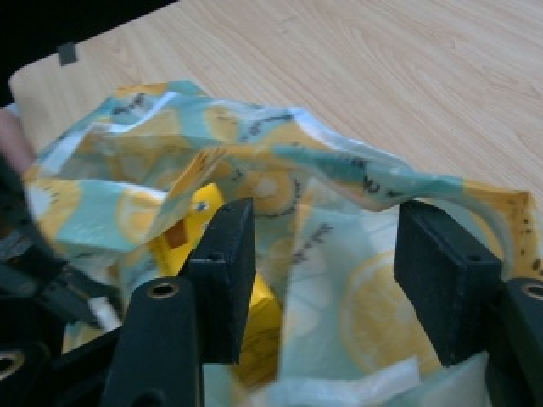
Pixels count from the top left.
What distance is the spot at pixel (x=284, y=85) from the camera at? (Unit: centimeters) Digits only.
37.3

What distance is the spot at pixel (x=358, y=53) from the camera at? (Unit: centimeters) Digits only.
38.3

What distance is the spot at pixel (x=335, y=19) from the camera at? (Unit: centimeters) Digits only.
42.5

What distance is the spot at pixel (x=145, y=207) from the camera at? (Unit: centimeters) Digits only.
13.3

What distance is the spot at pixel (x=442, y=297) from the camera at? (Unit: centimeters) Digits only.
7.4

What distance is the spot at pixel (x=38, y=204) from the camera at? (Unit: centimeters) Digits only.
13.8

